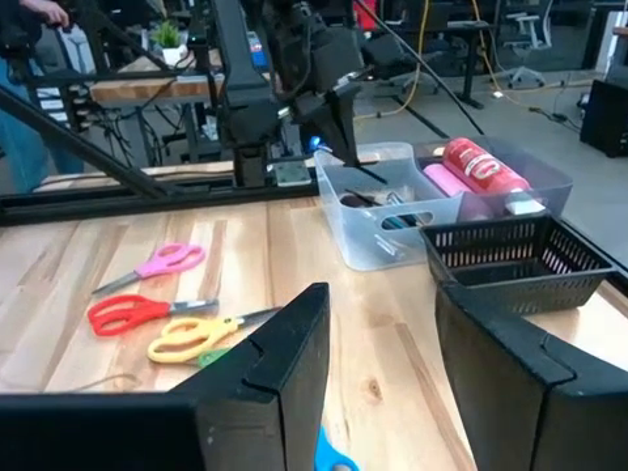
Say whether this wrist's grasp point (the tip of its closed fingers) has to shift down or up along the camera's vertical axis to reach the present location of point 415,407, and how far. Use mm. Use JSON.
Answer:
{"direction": "down", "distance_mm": 114}

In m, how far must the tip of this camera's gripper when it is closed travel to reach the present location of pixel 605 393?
0.060

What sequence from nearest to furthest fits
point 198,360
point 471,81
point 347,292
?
point 198,360 < point 347,292 < point 471,81

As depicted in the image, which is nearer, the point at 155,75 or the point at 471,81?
the point at 155,75

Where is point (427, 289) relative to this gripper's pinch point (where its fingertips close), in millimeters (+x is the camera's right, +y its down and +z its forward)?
(99, 39, 333)

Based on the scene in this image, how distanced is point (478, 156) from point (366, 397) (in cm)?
34.6

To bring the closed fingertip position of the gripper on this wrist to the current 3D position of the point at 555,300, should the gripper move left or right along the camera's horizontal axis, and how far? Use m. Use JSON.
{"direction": "right", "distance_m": 0.204}

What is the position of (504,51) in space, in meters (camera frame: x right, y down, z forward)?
(2.208, -2.133, 4.704)

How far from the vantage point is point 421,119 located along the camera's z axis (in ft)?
11.405

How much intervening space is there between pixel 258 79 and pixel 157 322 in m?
0.332

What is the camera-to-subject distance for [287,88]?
0.412 metres

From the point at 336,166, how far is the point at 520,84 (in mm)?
5251

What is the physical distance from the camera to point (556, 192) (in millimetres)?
460

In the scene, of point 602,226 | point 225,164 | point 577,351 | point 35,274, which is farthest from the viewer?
point 602,226

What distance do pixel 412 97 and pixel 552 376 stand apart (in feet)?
15.621

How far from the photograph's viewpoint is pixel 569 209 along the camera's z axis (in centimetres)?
239.0

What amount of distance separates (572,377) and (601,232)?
2.581 metres

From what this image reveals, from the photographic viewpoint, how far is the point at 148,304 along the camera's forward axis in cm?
44.2

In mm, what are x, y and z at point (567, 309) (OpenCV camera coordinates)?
(247, 72, 392)

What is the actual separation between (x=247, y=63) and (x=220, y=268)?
27.6 centimetres

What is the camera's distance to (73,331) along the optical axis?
16.60 inches

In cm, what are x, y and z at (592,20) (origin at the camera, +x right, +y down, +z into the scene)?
(321.8, -249.6, 457.9)

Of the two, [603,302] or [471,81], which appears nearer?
[603,302]

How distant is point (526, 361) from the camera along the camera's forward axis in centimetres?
6.5

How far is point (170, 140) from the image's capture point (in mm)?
2712

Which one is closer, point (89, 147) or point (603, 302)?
point (603, 302)

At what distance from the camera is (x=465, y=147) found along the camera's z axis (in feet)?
1.825
